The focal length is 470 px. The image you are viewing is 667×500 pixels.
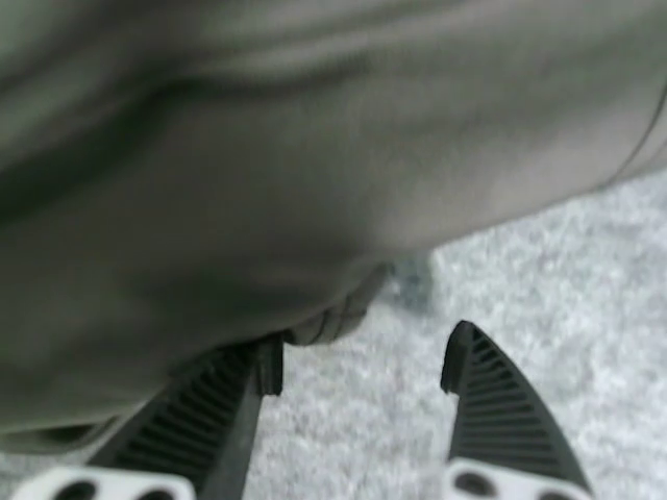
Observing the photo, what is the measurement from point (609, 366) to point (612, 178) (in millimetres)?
52

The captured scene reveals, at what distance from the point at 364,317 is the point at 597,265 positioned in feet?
0.218

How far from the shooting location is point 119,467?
0.253 ft

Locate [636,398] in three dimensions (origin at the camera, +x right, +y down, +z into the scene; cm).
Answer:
(8.3, 4.2, 13.3)

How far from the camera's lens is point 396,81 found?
0.115 metres

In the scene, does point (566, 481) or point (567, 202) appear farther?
point (567, 202)

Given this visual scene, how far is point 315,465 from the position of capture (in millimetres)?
141

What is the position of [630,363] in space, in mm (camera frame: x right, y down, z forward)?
(81, 32, 132)

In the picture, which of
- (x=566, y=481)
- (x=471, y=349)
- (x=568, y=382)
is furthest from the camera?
(x=568, y=382)

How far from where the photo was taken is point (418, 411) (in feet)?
0.450

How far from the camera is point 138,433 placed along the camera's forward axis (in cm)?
8.4

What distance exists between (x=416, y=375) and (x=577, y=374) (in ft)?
0.148

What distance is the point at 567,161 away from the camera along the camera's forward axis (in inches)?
4.87

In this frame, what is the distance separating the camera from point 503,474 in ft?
0.240

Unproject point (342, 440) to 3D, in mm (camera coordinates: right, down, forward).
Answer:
(0, 56, 140)

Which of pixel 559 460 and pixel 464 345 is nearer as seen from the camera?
pixel 559 460

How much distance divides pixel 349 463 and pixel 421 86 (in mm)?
108

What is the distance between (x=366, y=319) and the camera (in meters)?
0.137

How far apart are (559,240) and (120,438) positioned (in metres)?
0.116

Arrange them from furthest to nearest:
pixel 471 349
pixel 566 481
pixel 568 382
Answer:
pixel 568 382 > pixel 471 349 > pixel 566 481

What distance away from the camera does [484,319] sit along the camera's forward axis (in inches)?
5.28

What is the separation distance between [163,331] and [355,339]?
0.053 m
